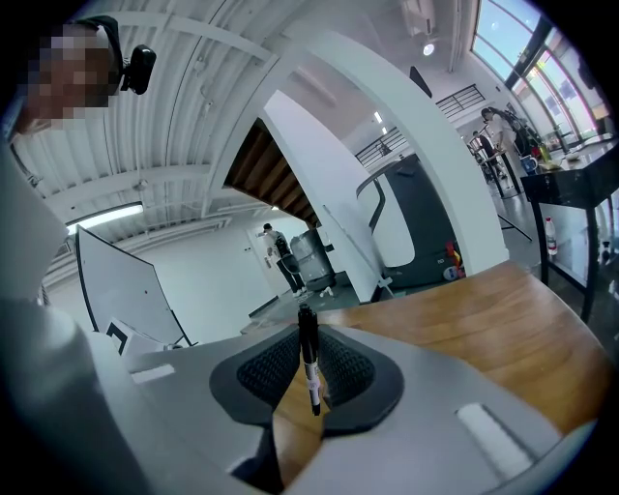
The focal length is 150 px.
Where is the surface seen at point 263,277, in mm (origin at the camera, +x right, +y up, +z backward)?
(-1165, -691, -3592)

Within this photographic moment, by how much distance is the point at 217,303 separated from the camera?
8.776 ft

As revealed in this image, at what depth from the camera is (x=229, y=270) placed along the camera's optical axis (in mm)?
3109

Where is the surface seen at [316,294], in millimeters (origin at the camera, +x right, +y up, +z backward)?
(126, -755, -2470)

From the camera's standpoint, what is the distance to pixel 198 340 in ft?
7.034

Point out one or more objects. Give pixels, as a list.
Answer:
- pen [308, 360]

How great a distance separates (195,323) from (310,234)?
281.1 cm

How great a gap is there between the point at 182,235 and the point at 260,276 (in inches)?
80.74

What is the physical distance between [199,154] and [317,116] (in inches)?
207.13

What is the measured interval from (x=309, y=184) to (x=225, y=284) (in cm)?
287.3

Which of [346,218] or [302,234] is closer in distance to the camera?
[346,218]

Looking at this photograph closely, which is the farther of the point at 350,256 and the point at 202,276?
the point at 202,276

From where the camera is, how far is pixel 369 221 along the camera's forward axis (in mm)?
1301

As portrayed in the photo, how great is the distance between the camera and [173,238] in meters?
2.428

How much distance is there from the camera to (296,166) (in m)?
1.201

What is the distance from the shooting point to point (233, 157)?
1680 mm

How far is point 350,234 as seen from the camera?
1255 mm
